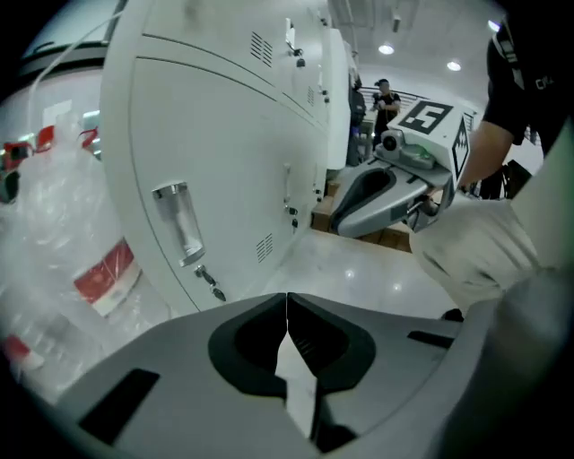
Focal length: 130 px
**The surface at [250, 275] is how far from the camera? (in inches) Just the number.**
14.3

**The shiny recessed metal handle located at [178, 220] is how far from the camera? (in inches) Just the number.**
6.3

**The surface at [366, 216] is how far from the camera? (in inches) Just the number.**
4.8

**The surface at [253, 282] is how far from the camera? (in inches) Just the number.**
15.2

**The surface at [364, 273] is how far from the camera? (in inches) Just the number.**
19.6

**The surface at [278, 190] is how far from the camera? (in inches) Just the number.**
15.1

